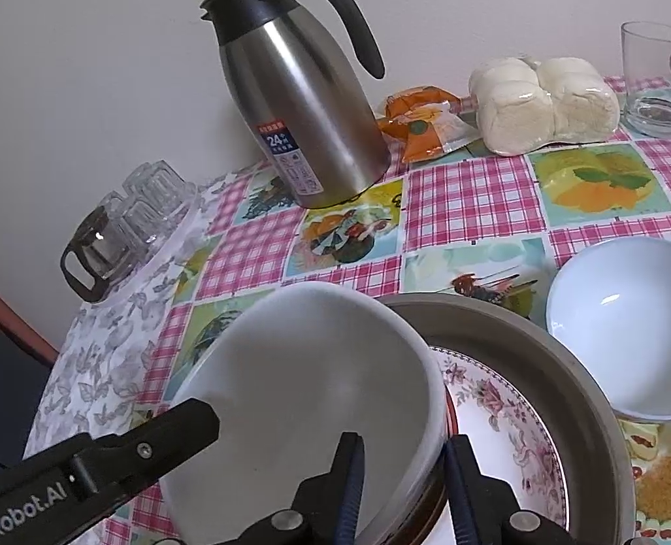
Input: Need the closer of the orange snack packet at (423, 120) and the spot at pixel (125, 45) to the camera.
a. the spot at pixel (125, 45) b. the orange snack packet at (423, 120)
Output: b. the orange snack packet at (423, 120)
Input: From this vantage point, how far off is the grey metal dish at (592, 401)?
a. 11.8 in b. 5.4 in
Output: b. 5.4 in
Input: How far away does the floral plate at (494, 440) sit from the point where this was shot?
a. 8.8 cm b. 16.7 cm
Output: b. 16.7 cm
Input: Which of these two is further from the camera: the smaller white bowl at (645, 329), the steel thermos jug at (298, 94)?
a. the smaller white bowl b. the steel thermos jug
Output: b. the steel thermos jug
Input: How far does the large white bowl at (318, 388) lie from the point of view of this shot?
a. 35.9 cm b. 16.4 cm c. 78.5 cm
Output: b. 16.4 cm
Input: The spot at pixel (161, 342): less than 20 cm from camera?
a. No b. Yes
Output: a. No
